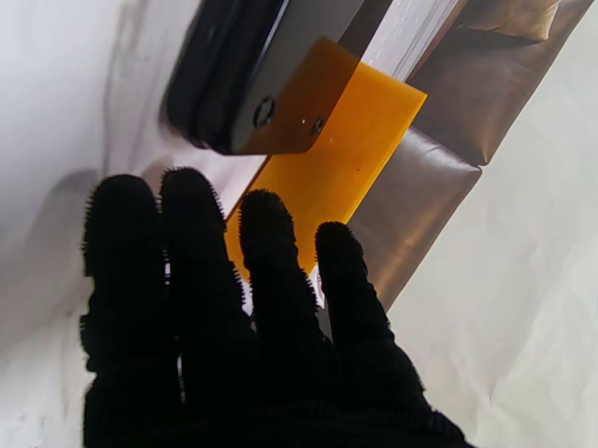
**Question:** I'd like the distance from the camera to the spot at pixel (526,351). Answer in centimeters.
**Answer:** 49.5

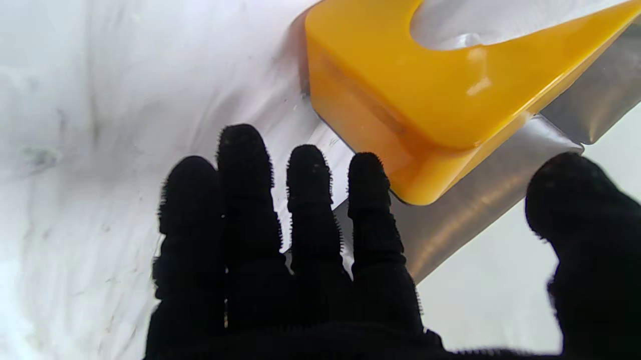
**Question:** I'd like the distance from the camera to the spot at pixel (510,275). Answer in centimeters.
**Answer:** 39.6

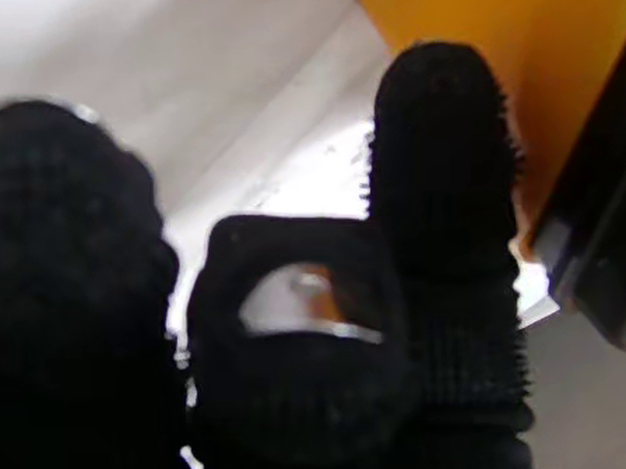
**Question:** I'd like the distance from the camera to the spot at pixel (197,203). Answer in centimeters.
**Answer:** 17.7

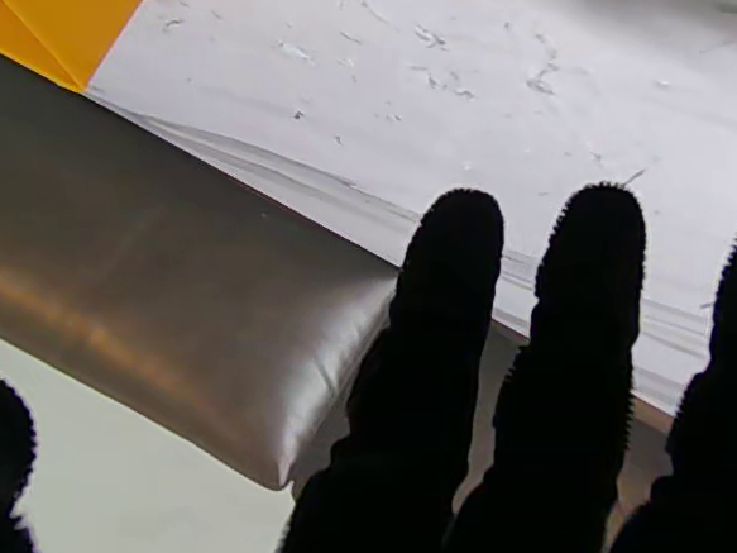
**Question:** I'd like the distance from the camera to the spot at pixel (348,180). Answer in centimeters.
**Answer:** 42.2

